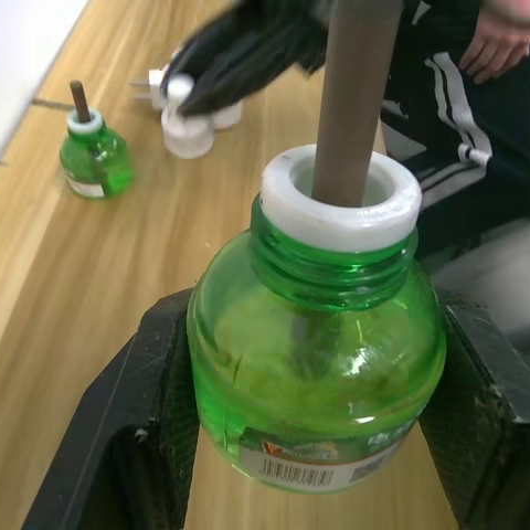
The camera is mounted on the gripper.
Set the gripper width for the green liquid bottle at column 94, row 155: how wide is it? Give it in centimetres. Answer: 4.0 centimeters
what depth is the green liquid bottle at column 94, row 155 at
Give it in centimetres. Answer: 26.3 centimeters
